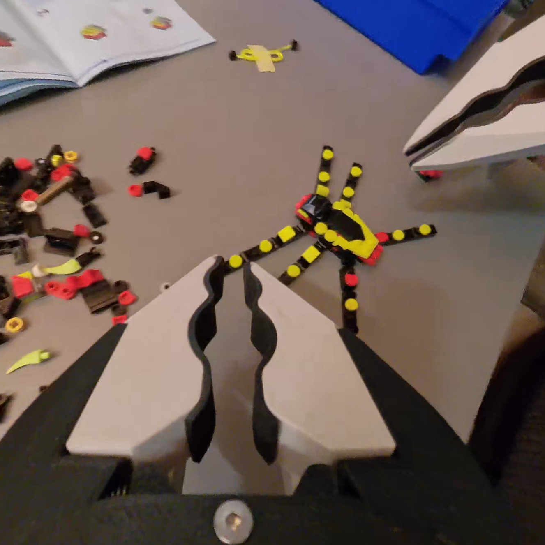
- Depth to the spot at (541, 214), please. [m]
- 0.332 metres.
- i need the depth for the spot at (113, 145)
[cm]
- 23.1 centimetres.
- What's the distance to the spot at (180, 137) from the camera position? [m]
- 0.252 metres.
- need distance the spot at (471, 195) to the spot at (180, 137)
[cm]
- 25.4 centimetres.
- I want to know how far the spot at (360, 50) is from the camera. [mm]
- 371 millimetres.
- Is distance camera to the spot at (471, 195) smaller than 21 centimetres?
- No.
